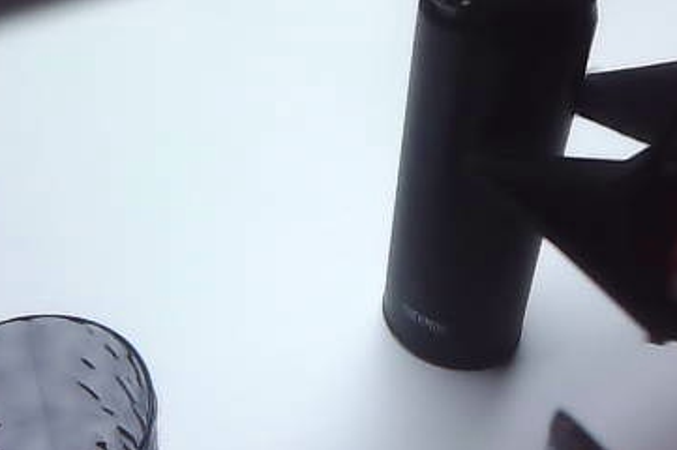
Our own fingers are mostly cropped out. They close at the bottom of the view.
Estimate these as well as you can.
What is the separation between the fingertips and the cup at [27, 441]?
I'd put it at 239 millimetres.
